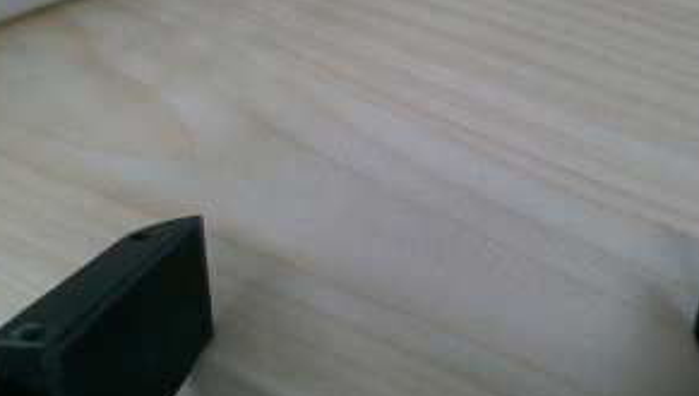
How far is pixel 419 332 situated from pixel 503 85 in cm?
6.3

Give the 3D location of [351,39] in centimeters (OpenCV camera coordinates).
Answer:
(0.1, -4.1, 13.4)

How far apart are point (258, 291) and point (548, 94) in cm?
8.0

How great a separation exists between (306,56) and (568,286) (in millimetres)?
82

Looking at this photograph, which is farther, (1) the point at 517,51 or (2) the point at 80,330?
(1) the point at 517,51

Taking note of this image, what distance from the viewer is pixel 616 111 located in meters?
0.117

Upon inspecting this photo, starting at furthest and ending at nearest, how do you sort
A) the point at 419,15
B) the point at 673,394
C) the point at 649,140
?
the point at 419,15, the point at 649,140, the point at 673,394

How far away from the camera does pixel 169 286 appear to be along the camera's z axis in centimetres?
7.5

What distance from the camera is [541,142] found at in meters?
0.115

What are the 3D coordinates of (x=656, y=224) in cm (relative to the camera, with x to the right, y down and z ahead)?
(6.4, 0.6, 10.3)

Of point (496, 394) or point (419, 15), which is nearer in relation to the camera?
point (496, 394)

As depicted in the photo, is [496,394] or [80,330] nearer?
[80,330]

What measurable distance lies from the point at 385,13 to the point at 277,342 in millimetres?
88

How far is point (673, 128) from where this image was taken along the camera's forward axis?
4.45 inches

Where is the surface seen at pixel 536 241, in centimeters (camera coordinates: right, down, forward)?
(3.9, 0.9, 10.4)

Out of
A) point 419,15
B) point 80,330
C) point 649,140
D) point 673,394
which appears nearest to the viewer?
point 80,330

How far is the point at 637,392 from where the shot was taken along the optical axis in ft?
0.292

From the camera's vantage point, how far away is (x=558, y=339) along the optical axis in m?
0.095

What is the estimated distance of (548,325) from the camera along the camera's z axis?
0.315 ft

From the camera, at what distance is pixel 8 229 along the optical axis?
11.7 centimetres

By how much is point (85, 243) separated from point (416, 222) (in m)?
0.069

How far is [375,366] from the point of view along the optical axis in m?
0.096

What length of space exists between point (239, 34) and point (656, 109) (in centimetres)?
10.5
